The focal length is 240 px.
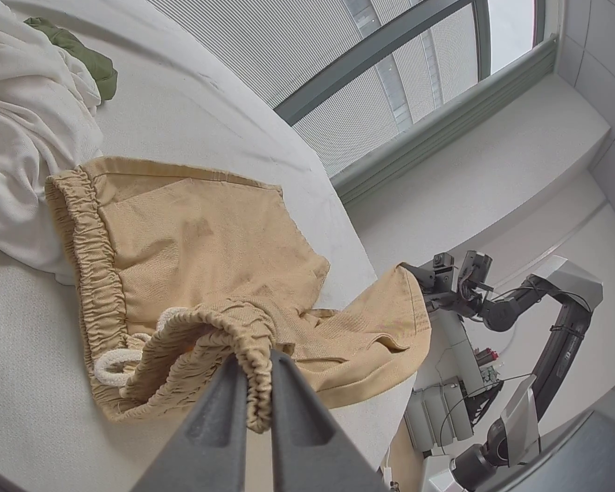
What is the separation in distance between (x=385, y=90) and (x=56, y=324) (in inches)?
71.46

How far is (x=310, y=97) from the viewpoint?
4.163 feet

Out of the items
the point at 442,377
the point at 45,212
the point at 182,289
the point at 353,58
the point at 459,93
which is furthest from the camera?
the point at 442,377

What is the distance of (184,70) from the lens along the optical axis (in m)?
0.42

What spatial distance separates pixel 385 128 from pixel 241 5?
4.262 ft

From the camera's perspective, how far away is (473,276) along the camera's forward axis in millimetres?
419

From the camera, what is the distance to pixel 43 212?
0.318ft

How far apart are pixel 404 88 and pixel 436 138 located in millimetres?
601

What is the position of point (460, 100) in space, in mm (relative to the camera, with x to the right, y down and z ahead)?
(1237, -1068, 1565)

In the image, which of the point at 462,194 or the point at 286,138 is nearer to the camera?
the point at 286,138

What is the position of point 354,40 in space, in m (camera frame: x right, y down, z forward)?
(0.328, -1.154, 1.121)

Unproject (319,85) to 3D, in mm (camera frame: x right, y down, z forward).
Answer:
(104, -928, 1252)

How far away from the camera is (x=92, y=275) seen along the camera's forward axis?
0.11 m

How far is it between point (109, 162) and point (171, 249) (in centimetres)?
9.0

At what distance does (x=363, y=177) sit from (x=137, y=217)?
1.99 meters

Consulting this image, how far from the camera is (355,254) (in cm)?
98.4

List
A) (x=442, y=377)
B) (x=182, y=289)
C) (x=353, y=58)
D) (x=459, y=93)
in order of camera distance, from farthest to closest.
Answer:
(x=442, y=377), (x=459, y=93), (x=353, y=58), (x=182, y=289)

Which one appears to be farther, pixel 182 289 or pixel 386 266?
pixel 386 266

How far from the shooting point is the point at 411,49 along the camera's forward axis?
1180mm

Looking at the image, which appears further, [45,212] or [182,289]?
[182,289]

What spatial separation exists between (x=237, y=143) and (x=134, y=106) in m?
0.26

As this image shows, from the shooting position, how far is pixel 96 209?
122 mm

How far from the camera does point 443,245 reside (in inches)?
75.58
